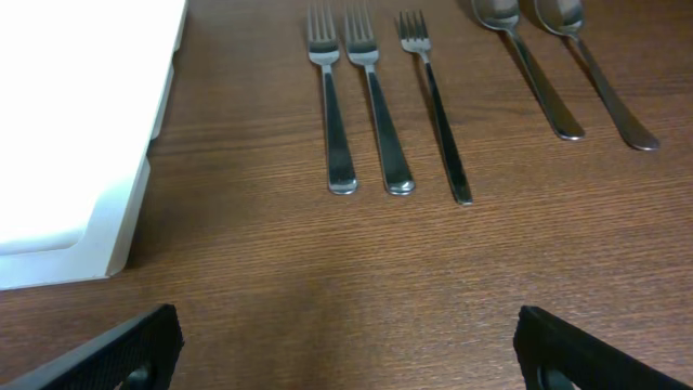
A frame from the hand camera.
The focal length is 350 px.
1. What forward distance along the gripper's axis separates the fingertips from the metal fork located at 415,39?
26.3 cm ahead.
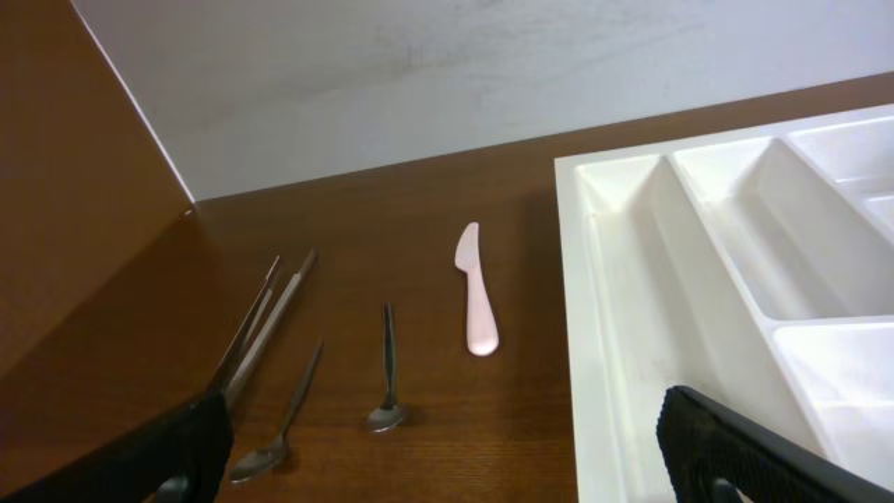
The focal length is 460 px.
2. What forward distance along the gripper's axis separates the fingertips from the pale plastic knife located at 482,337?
18.9 cm ahead.
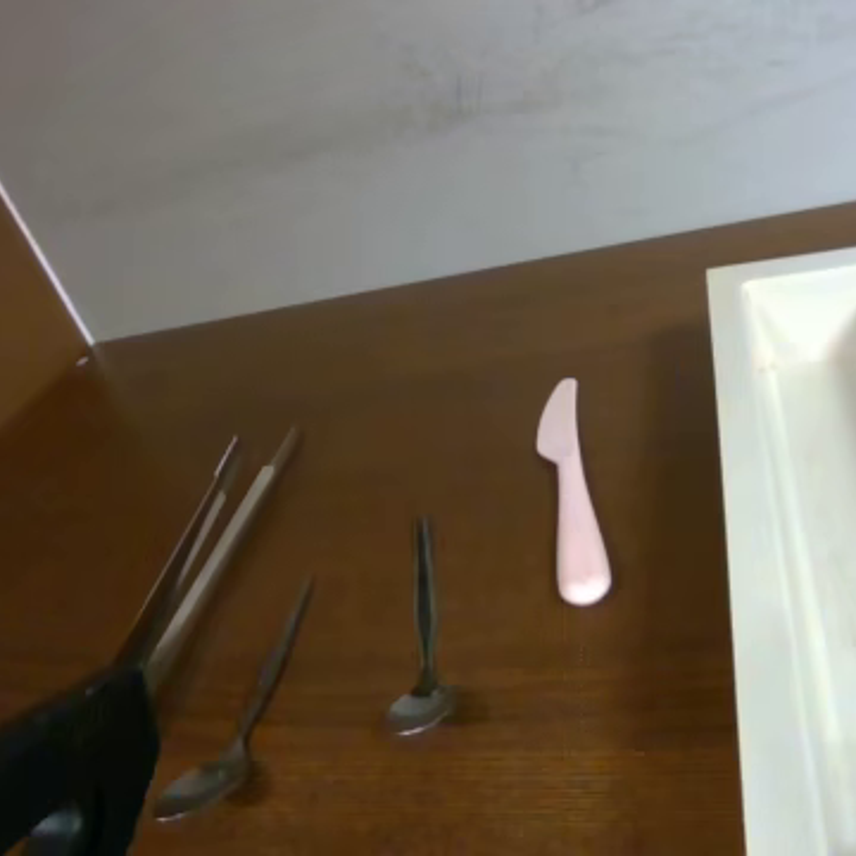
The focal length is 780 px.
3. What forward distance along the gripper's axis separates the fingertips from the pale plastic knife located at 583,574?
18.9 cm ahead.
